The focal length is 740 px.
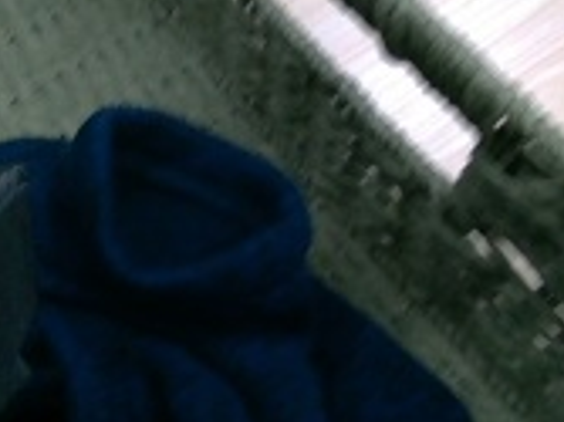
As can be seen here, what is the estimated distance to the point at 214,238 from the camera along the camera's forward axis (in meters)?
0.19

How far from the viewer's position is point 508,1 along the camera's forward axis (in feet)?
1.01

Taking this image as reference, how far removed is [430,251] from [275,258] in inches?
2.40

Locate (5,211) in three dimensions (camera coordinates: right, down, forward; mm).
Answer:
(-33, 0, 86)

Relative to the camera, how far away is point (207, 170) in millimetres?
194

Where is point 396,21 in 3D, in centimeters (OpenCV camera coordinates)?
(2.5, -4.1, 15.8)

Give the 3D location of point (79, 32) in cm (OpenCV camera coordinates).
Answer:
(-7.7, -6.8, 27.2)

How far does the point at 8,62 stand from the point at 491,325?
0.19 meters

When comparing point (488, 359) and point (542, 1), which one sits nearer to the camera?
point (488, 359)

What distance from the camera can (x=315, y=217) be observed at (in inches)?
9.84

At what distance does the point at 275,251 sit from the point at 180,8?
0.13 meters

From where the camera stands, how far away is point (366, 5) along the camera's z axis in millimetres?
162

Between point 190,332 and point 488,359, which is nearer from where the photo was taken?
point 190,332

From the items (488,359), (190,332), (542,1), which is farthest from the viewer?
(542,1)

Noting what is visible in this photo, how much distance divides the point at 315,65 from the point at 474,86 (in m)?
0.06

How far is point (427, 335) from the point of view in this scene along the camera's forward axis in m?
0.23

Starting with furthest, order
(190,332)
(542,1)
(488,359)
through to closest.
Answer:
1. (542,1)
2. (488,359)
3. (190,332)

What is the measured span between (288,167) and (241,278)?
0.10 metres

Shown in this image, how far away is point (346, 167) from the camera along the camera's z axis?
0.726 feet

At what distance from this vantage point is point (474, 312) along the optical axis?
20.9cm

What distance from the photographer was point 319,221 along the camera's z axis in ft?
0.82

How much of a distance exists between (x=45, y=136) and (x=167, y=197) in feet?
0.20
